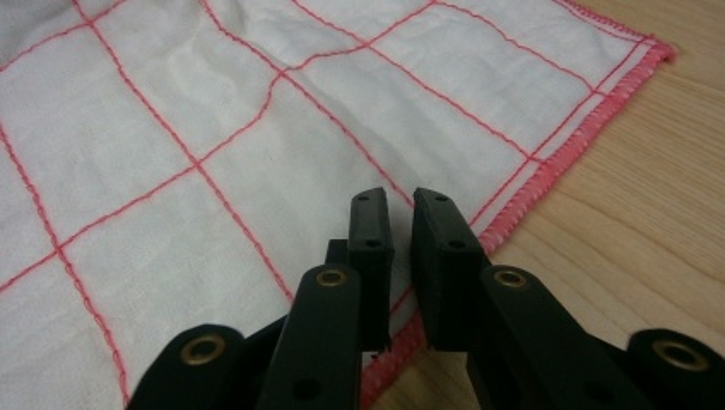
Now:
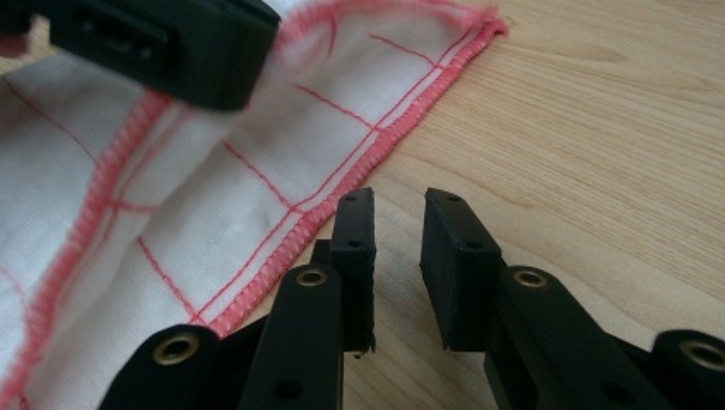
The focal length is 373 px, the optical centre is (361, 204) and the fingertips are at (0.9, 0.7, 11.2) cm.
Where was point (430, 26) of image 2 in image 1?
[584, 42]
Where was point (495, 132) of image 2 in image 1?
[675, 183]
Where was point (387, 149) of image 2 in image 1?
[549, 185]
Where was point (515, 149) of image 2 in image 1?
[703, 209]
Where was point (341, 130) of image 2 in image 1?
[491, 155]
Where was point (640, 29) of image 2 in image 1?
out of view
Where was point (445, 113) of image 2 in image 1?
[612, 152]
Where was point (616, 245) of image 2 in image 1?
out of view
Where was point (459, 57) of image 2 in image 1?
[624, 84]
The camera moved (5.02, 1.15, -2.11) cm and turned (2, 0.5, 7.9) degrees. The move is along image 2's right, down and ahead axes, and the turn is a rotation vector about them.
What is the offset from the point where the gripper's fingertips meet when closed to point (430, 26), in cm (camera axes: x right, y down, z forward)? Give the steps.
Same point in image 1: (584, 42)
Lens distortion: small
Without the rotation = (584, 42) rotated by (-2, -0.5, -7.9) degrees = (553, 30)
Shift in x = 553 − 430 = 123 px
Pixels from centre = 553 − 361 = 192 px
Depth = (focal length × move right − pixels from centre × move ahead) / shift = (373 × 5.02 − 192 × (-2.11)) / 123 = (1872.46 − (-405.12)) / 123 = 2277.58 / 123 = 18.5 cm
Right of the camera = (x − centre x) × depth / focal length = (430 − 361) × 18.5 / 373 = 3.4 cm
Down from the camera = (y − centre y) × depth / focal length = (26 − 204) × 18.5 / 373 = -8.8 cm
From the fingertips = (right, down, depth) − fingertips = (3.4, -8.8, 18.5) − (0.9, 0.7, 11.2) = (2.5, -9.5, 7.3) cm
Would closing now pinch that exact spot? no
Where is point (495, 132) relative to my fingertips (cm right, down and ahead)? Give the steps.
Same point in image 1: (675, 183)
Lens distortion: small
Without the rotation = (675, 183) rotated by (-2, -0.5, -7.9) degrees = (664, 154)
Shift in x = 664 − 495 = 169 px
Pixels from centre = 664 − 361 = 303 px
Depth = (focal length × move right − pixels from centre × move ahead) / shift = (373 × 5.02 − 303 × (-2.11)) / 169 = (1872.46 − (-639.33)) / 169 = 2511.79 / 169 = 14.9 cm
Right of the camera = (x − centre x) × depth / focal length = (495 − 361) × 14.9 / 373 = 5.4 cm
Down from the camera = (y − centre y) × depth / focal length = (132 − 204) × 14.9 / 373 = -2.9 cm
From the fingertips = (right, down, depth) − fingertips = (5.4, -2.9, 14.9) − (0.9, 0.7, 11.2) = (4.5, -3.6, 3.7) cm
Would closing now pinch that exact spot? no
